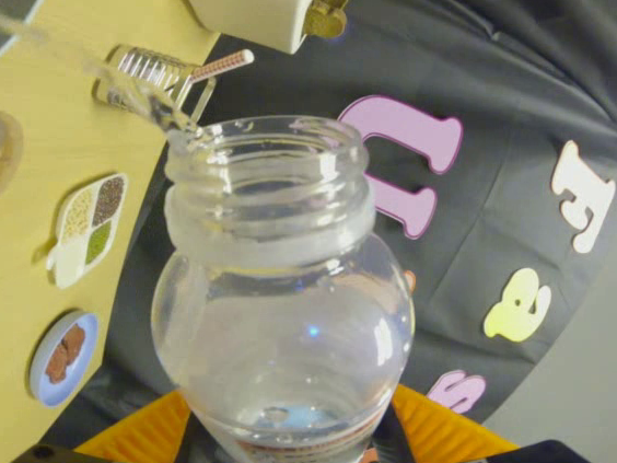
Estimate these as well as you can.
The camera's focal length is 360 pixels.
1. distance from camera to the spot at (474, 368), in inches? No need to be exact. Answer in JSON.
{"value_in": 38}
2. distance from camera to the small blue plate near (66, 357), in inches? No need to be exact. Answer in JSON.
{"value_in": 17}
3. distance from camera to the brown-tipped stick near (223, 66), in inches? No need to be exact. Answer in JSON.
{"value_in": 11}
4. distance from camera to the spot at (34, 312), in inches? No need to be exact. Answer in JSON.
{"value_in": 14}
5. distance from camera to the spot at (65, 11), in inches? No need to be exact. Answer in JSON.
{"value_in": 7}
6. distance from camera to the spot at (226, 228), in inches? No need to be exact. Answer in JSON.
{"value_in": 3}
